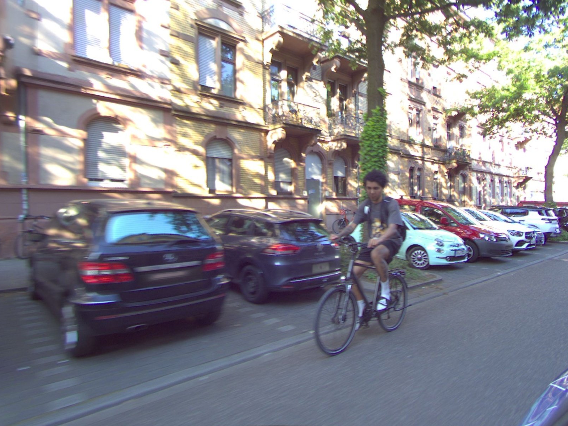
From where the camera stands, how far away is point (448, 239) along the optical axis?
8.92 m

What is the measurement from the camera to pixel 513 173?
3477 centimetres

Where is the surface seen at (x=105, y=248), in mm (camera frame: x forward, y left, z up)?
(3440, 1761, -335)

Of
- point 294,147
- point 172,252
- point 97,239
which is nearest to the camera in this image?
point 97,239

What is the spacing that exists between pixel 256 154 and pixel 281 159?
66.1 inches

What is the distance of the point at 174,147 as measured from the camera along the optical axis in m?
11.8

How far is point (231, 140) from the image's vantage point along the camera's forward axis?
529 inches

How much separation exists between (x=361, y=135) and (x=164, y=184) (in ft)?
22.7

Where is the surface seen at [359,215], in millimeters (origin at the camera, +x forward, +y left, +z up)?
(4478, -957, -30)

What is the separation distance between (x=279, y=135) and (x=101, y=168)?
260 inches

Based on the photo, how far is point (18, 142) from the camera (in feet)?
30.1

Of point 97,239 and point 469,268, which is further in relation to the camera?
point 469,268

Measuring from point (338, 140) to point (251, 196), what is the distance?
5431mm

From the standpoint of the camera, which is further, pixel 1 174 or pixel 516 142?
pixel 516 142

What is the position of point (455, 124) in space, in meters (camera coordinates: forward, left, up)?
(26.52, -12.81, 6.35)

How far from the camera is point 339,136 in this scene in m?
16.5

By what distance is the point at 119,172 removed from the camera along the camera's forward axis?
1089cm

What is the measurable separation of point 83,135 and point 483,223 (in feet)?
39.6

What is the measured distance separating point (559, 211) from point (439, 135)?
9.64 m

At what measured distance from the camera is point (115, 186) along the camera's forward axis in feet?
34.4

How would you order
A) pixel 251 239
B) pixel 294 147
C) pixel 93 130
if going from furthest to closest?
pixel 294 147, pixel 93 130, pixel 251 239

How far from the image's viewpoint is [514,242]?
11.5 m

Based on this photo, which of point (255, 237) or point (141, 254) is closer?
point (141, 254)
